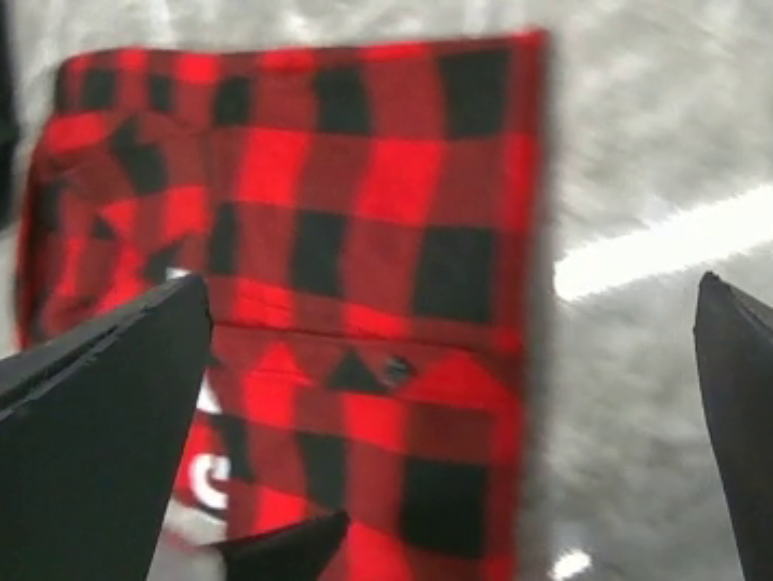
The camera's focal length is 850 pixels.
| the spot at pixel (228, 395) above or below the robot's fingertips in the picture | below |
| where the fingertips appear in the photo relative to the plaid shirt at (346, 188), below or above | below |
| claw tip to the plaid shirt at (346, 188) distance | 258mm |
